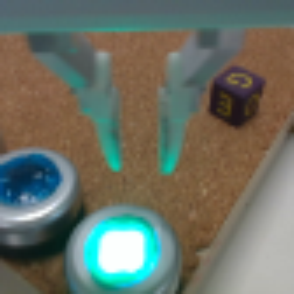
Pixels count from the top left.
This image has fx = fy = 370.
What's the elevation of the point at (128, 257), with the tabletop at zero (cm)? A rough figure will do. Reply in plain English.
The point at (128, 257) is 4 cm above the tabletop.

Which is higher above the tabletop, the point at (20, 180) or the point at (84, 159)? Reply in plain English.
The one that's higher is the point at (20, 180).

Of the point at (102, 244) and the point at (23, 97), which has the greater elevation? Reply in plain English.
Of the point at (102, 244) and the point at (23, 97), the point at (102, 244) is higher.

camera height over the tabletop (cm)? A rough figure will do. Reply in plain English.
The camera is 23 cm above the tabletop.

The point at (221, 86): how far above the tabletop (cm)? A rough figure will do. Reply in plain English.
Measured up from the tabletop, the point at (221, 86) is at 3 cm.

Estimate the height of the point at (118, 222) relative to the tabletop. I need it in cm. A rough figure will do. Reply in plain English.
Measured up from the tabletop, the point at (118, 222) is at 4 cm.

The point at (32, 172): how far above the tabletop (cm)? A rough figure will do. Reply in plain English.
The point at (32, 172) is 4 cm above the tabletop.

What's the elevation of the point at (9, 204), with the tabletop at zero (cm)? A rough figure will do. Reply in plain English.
Measured up from the tabletop, the point at (9, 204) is at 4 cm.

